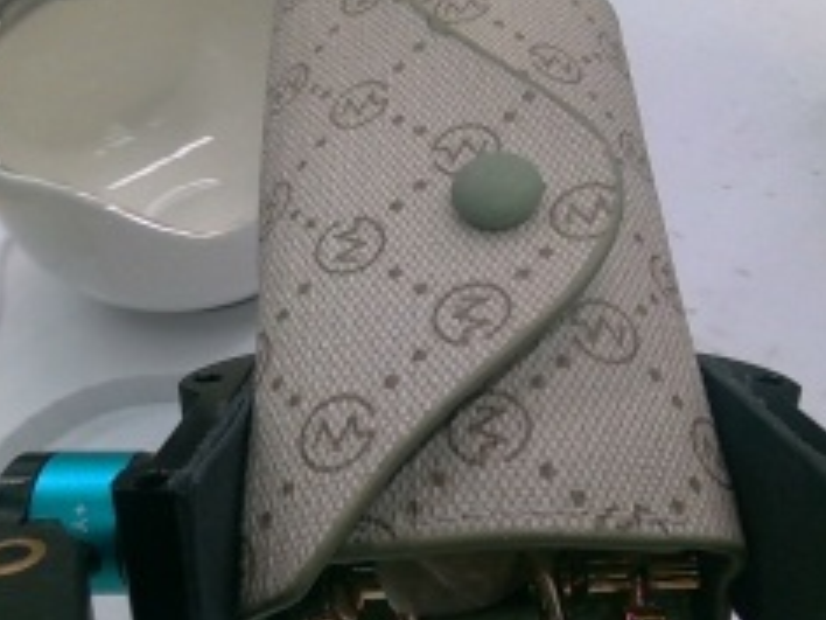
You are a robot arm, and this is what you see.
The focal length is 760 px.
Query: With the camera turning rightward, would whatever is at the centre of the current view leave the shot later or earlier than the bowl at (110, 71)?
[a] earlier
[b] later
Result: [b] later
Query: If fog creeps into the image from the bottom edge, which of the key pouch or the green stud is swallowed first?
[a] the green stud
[b] the key pouch
Result: [b] the key pouch
Query: Reading the picture as a north-up map, is the green stud further north than the key pouch?
[a] no
[b] yes
Result: [b] yes
